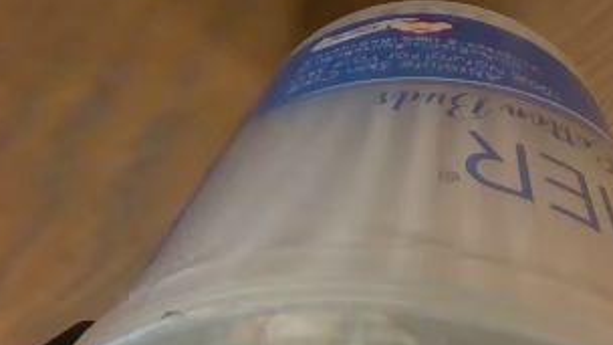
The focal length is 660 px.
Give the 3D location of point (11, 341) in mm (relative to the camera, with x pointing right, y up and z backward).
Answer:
(-91, -53, -218)

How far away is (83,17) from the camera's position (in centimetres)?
18.8

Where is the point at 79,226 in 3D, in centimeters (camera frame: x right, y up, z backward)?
(-6.7, -1.6, -20.5)

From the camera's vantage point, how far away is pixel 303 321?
5.8cm

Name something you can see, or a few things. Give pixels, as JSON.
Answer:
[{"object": "clear cotton-bud jar", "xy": [428, 190]}]

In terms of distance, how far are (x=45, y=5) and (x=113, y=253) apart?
74 mm

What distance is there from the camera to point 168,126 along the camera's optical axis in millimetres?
193

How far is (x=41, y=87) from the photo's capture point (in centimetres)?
19.5

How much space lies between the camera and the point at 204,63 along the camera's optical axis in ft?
0.61

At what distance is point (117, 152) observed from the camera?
0.20m

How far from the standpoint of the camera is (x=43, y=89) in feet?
0.64

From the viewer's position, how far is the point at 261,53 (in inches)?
7.26

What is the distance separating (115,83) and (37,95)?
0.02 meters
